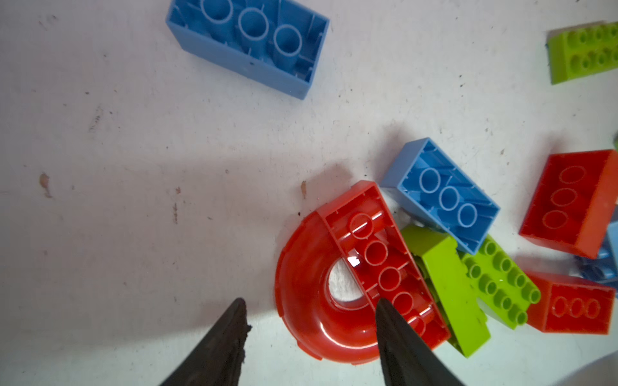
> To line the blue brick located at (426, 182) up vertically with the red block located at (558, 225) in the picture, must the blue brick located at (426, 182) slide to the left?
Options: yes | no
no
> Which image direction, left or right, takes a centred tool away from the blue brick located at (426, 182)?
Options: right | left
left
> To lose sight of the red block located at (558, 225) as quickly as possible by panning, which way should the camera go, right or left?
Options: left | right
left
